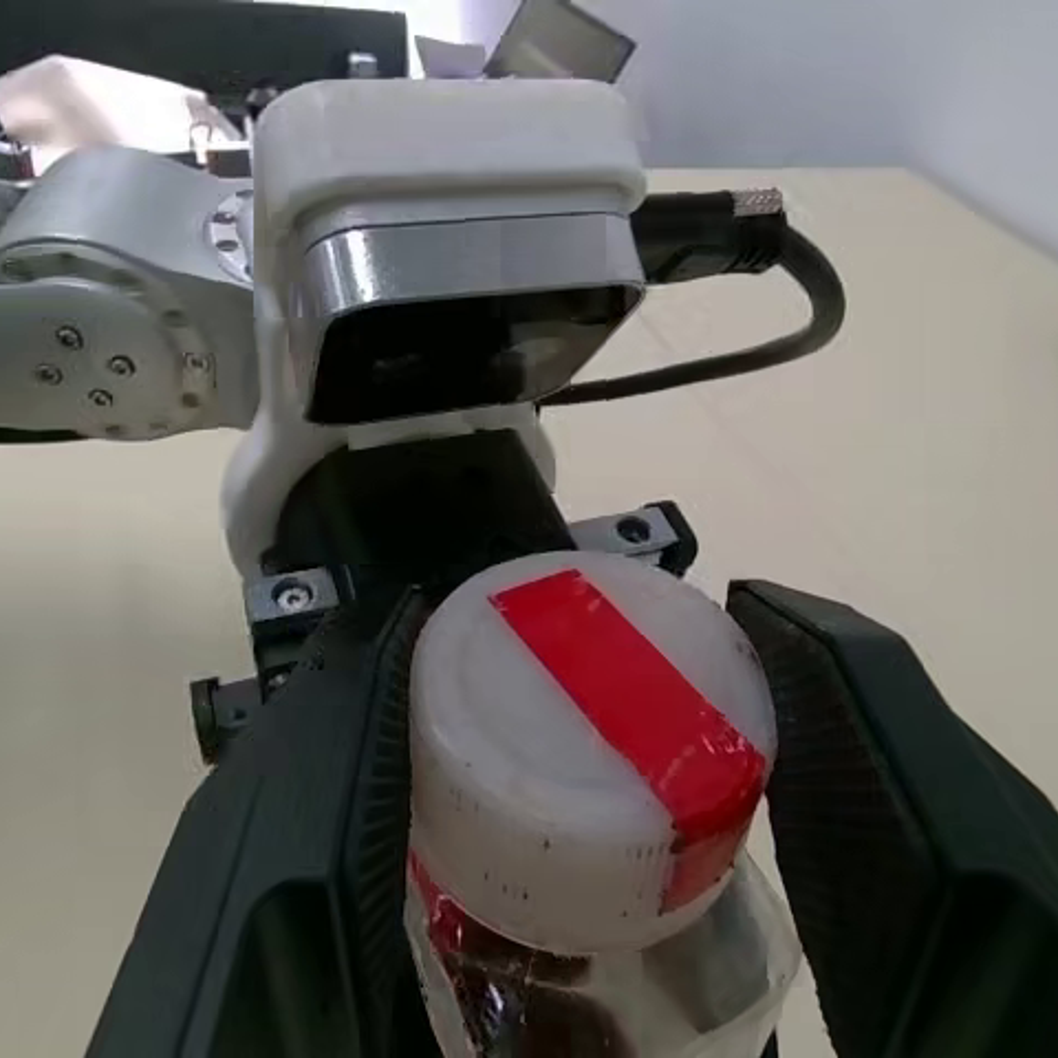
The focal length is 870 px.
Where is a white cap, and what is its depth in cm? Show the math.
Location: (571, 671)
Endpoints: (594, 554), (594, 951)
Apparent size = 951 - 554 = 397 px
Physical size ≈ 4.1 cm
Distance = focal length * physical size / apparent size = 870 * 4.1 / 397 = 9.0 cm
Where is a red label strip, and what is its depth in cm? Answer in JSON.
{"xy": [699, 765], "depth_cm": 7.8}
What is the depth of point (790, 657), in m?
0.082
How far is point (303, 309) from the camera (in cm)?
10.0
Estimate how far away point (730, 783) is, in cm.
7.7
